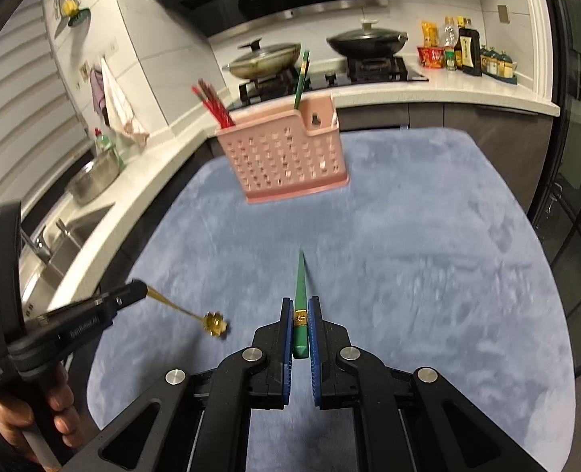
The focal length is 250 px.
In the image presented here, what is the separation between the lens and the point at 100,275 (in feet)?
1.319

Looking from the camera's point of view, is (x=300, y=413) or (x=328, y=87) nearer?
(x=300, y=413)

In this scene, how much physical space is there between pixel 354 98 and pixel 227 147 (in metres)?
0.467

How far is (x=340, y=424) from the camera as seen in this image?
0.571 ft

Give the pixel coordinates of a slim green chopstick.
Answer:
[300, 284]

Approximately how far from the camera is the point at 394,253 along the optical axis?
287mm

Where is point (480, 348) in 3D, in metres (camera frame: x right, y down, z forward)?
(0.187, 0.110, 0.173)

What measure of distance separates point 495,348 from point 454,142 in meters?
0.427

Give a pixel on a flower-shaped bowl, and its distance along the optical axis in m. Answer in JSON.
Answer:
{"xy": [215, 325], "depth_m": 0.266}

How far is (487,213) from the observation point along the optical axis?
0.278 metres

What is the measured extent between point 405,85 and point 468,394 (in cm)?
78.7

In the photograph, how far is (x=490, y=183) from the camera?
1.031 feet

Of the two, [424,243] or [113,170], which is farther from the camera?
[113,170]

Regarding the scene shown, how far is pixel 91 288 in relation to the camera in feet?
1.232

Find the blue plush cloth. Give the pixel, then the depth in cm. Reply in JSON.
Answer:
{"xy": [441, 236], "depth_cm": 28.0}

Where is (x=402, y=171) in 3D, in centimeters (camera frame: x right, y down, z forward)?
(19.4, -11.5, 39.3)

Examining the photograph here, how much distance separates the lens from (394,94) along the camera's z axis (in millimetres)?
592

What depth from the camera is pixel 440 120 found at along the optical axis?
62.0 centimetres

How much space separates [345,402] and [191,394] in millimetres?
44

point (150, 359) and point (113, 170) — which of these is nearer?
point (150, 359)
